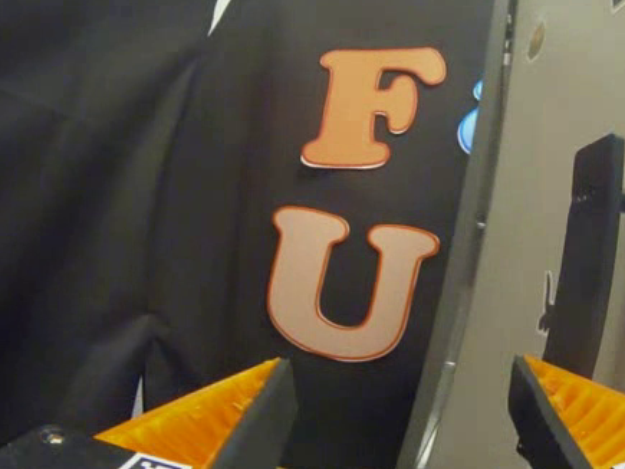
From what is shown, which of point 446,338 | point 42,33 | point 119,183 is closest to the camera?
point 446,338

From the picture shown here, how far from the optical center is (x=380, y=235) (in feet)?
2.734

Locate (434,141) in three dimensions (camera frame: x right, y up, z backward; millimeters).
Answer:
(228, 195, -822)

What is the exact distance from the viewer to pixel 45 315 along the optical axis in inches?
25.60

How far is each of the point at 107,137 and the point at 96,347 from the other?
41.8 centimetres

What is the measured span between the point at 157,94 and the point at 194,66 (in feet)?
0.502

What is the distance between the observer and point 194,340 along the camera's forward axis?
890 millimetres

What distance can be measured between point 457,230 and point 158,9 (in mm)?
818

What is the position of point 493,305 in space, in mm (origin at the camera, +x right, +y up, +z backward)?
(123, -61, -302)

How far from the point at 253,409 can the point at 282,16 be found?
1.049 m

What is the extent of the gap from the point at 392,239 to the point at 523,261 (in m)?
0.559

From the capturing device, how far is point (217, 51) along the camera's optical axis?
0.973m

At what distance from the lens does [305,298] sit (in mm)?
871

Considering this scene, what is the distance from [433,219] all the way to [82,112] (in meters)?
0.648

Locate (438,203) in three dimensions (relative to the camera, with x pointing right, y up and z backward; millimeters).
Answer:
(228, 60, -810)

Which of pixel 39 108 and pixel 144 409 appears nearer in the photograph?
pixel 39 108

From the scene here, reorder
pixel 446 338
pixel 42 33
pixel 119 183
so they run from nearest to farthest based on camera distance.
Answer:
pixel 446 338 < pixel 42 33 < pixel 119 183

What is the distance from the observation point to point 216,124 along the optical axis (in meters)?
0.939

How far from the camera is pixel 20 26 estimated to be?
0.520m

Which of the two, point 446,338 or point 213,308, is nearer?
point 446,338

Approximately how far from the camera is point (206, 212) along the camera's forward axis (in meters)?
0.915

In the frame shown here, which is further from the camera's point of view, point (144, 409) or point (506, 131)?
point (144, 409)

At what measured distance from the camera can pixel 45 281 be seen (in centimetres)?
64.8
